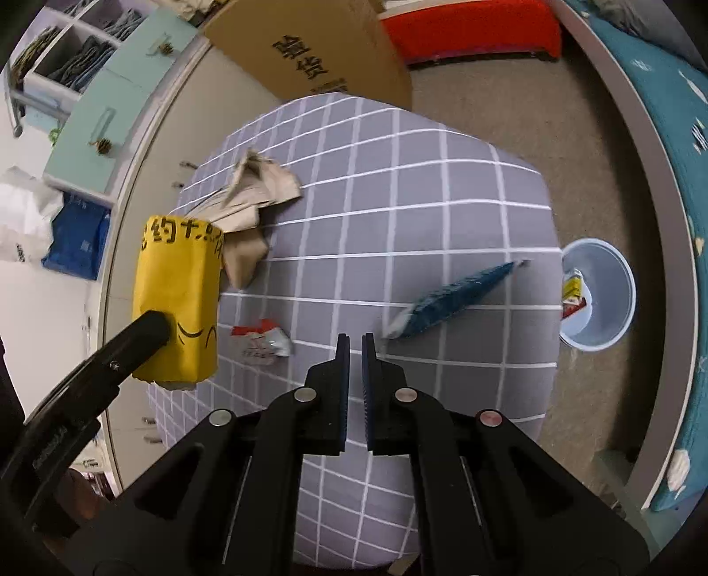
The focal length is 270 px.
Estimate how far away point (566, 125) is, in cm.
69.3
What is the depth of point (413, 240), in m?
0.18
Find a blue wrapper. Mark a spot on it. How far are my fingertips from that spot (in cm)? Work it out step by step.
Where the fingertips would meet: at (357, 349), depth ≈ 12.9 cm
Blue wrapper: at (452, 299), depth ≈ 14.3 cm
Ahead = object depth − fingertip depth = 14.3 − 12.9 = 1.4 cm
Right of the fingertips ≈ 5.2 cm
Down from the fingertips ≈ -2.2 cm
Distance = √(ahead² + right² + down²) = √(1.4² + 5.2² + (-2.2)²) = 5.8 cm
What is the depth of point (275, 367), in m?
0.21
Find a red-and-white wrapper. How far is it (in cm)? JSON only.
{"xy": [261, 341], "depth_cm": 21.7}
